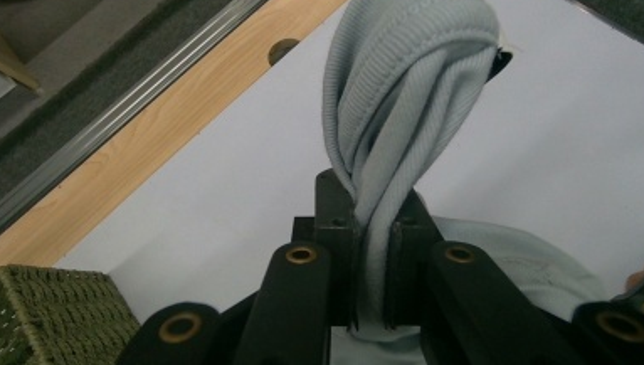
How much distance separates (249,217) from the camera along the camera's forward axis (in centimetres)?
38.3

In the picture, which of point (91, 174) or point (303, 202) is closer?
point (303, 202)

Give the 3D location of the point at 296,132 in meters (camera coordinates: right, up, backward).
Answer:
(-0.028, 0.055, -0.401)

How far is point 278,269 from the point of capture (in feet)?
0.23

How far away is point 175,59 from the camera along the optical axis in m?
1.19

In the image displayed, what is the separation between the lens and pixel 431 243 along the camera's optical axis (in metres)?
0.08

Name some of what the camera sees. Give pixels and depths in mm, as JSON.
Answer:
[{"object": "garment", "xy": [401, 101], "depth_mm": 77}]

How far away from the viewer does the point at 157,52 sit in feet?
3.99

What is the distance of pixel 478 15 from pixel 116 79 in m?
1.38

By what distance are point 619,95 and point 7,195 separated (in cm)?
153.5

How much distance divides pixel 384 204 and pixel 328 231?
1.5 cm

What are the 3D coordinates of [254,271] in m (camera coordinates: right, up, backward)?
(-0.067, -0.089, -0.367)

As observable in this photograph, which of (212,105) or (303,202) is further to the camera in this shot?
(212,105)

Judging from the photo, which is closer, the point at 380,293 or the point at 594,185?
the point at 380,293

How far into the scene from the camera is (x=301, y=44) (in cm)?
43.0

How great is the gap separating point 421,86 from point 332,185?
0.135 ft

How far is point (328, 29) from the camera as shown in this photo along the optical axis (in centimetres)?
43.1

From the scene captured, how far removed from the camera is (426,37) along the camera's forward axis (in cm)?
7.2
